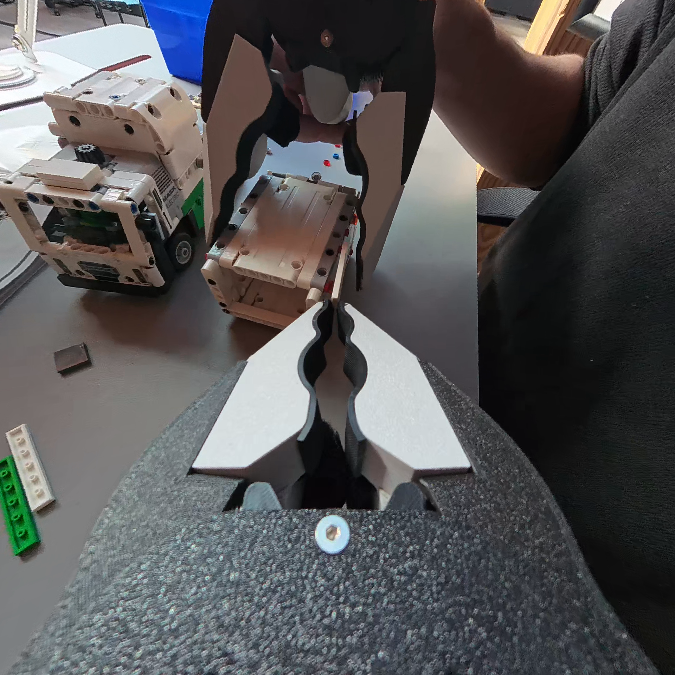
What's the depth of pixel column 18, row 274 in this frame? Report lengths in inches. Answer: 8.0 in
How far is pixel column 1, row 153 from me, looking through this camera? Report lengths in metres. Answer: 0.271 m
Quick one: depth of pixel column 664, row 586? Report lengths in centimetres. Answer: 13.4 cm
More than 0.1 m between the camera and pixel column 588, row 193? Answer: Yep
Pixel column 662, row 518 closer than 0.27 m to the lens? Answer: Yep
